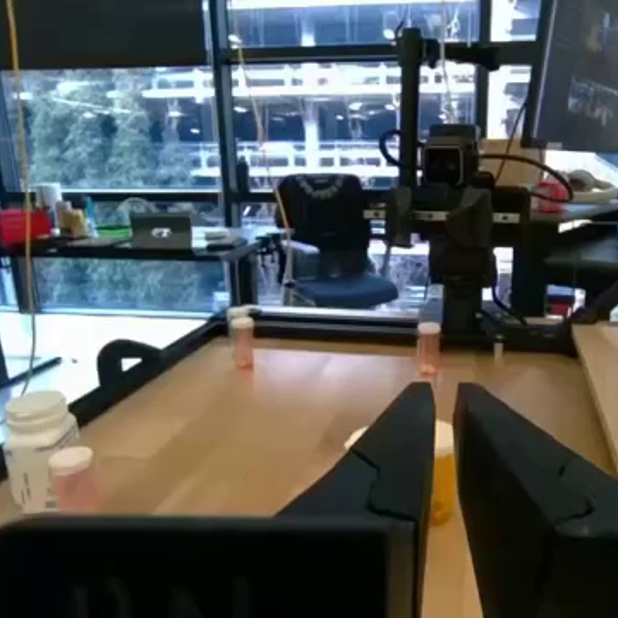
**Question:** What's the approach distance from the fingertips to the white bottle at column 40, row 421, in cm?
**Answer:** 25.4 centimeters

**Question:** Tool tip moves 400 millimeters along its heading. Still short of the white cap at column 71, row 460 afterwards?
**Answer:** no

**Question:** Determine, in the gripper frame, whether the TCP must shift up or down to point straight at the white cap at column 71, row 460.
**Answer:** down

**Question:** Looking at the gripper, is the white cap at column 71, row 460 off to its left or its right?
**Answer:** left

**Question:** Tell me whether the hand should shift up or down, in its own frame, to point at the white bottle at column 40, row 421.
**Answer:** down

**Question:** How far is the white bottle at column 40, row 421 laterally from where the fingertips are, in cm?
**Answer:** 27.0 centimeters left

